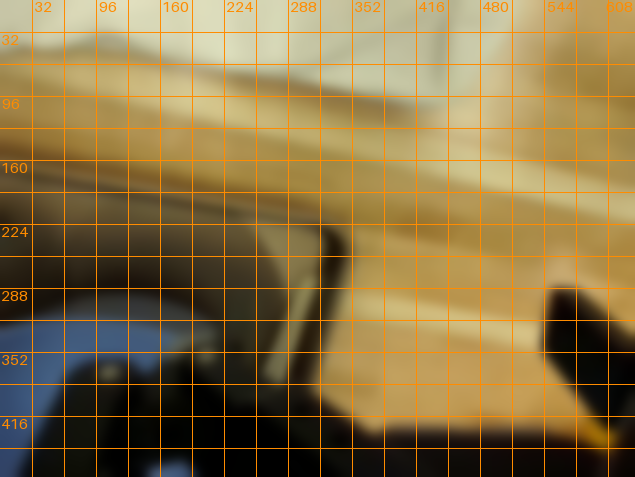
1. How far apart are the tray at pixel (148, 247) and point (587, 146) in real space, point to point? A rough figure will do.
Estimated: 330 millimeters.
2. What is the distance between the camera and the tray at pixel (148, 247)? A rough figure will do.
383 millimeters, roughly.
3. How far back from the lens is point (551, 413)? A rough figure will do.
It's roughly 514 millimeters from the lens.
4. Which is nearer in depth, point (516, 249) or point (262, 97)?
Going with point (262, 97).
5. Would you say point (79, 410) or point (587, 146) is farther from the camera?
Point (587, 146), I'd say.
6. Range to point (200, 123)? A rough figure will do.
Around 352 millimeters.
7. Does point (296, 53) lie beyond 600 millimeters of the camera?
No
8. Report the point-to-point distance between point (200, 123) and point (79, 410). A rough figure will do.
~283 millimeters
